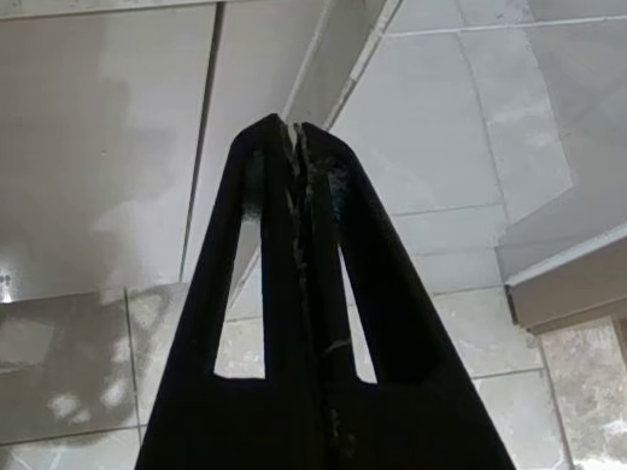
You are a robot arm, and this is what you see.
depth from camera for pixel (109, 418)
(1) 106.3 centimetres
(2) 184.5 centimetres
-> (1) 106.3 centimetres
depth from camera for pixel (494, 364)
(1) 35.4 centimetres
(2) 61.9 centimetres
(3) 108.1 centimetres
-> (3) 108.1 centimetres
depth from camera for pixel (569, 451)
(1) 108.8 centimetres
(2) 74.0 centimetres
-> (1) 108.8 centimetres
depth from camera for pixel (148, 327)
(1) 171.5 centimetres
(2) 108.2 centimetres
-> (2) 108.2 centimetres
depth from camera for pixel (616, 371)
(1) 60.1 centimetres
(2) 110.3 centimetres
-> (2) 110.3 centimetres
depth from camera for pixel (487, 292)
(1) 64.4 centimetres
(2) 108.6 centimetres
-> (2) 108.6 centimetres
